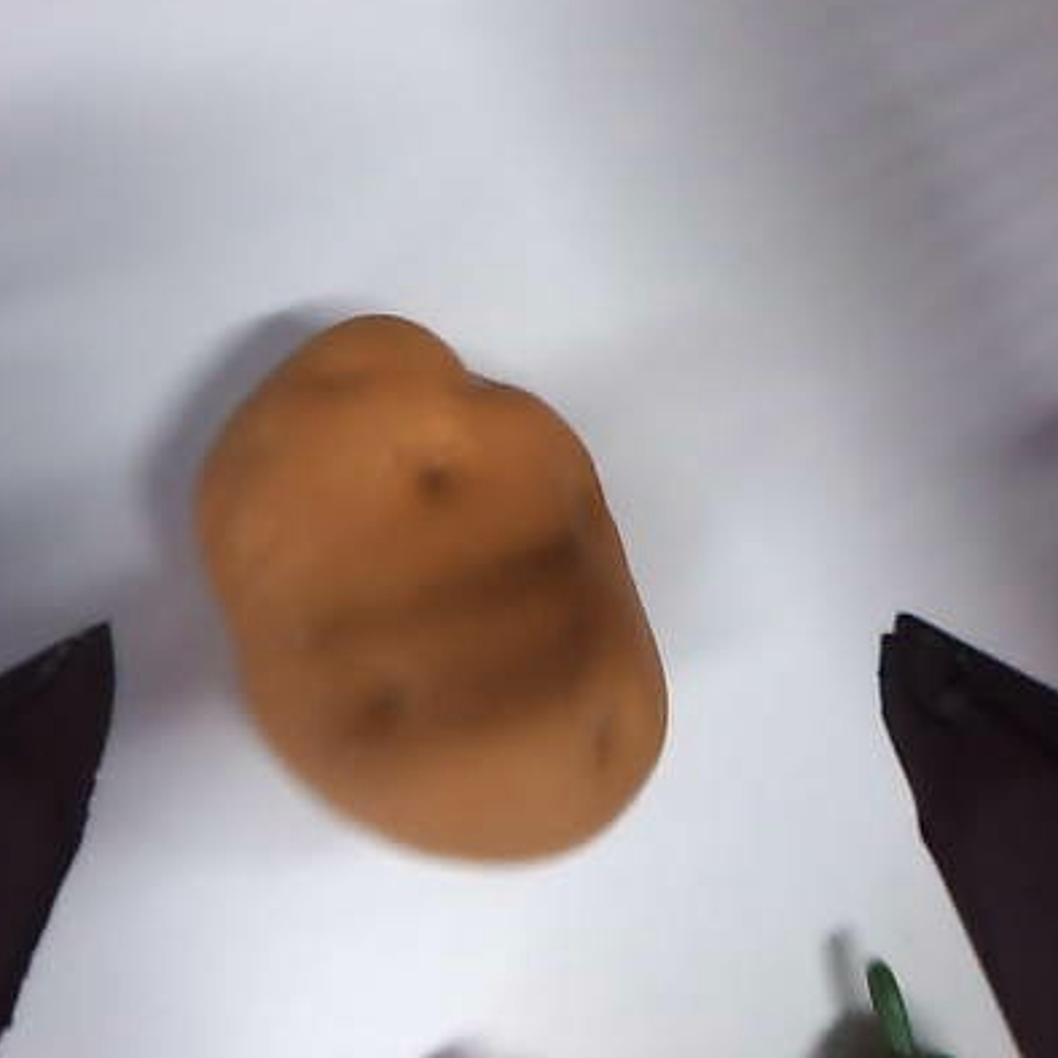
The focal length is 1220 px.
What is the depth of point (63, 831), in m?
0.11
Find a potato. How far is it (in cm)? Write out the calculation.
Position in the image: (433, 589)
Edges: (333, 323), (513, 863)
Apparent size = sqrt((513 - 333)^2 + (863 - 323)^2) = 569 px
Physical size: about 9.4 cm
Distance = focal length * physical size / apparent size = 1220 * 9.4 / 569 = 20.2 cm
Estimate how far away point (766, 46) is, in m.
0.30
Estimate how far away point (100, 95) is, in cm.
26.0
